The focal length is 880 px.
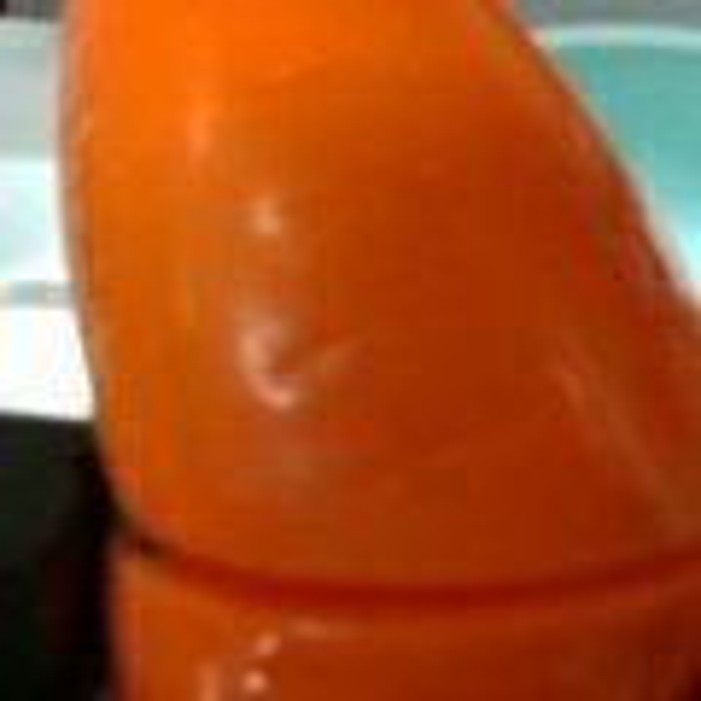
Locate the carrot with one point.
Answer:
(382,353)

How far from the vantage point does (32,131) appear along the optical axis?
0.509 feet

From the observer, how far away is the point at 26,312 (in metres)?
0.166

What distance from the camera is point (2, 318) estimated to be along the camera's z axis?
166 mm

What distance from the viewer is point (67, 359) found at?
168mm

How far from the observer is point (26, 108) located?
0.154 metres

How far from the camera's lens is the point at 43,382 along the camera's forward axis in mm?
170

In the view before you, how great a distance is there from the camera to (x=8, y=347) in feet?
0.551

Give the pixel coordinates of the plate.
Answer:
(645,102)

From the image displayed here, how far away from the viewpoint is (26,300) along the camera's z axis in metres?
0.165
